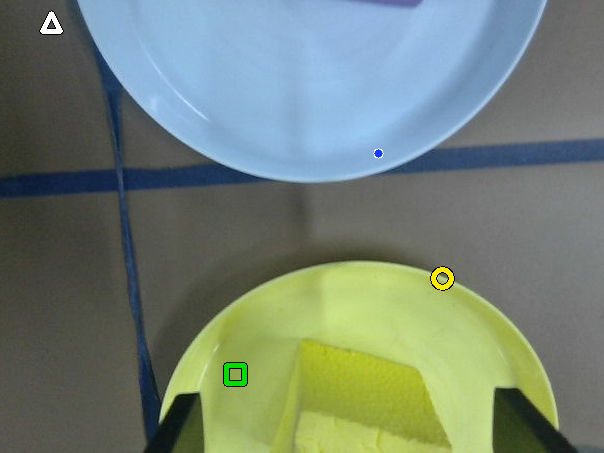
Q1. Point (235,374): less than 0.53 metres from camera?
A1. Yes

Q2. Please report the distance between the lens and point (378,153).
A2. 0.209 metres

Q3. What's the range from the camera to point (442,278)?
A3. 0.221 metres

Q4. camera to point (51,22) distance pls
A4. 0.213 metres

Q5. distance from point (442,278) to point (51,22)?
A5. 0.211 metres

